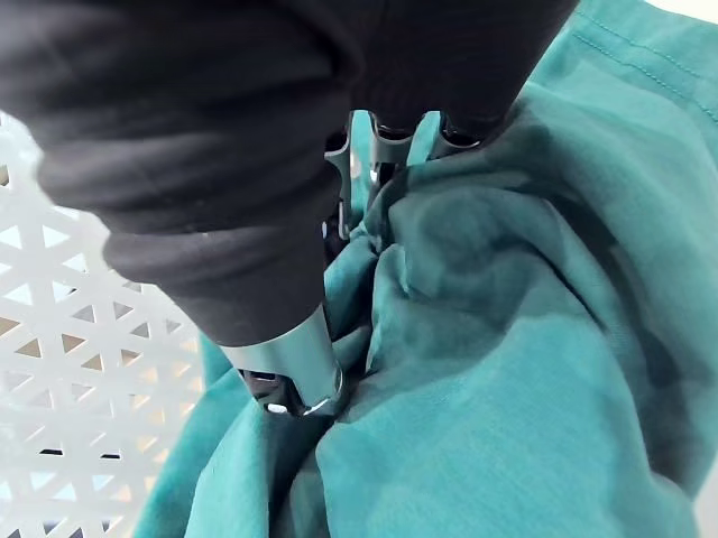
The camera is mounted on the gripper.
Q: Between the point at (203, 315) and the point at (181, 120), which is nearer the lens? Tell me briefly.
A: Closer: the point at (181, 120)
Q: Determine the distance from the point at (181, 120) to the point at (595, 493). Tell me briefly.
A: Estimated: 9.9 centimeters.
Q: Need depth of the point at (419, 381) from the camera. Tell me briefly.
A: 8.3 centimeters or so.
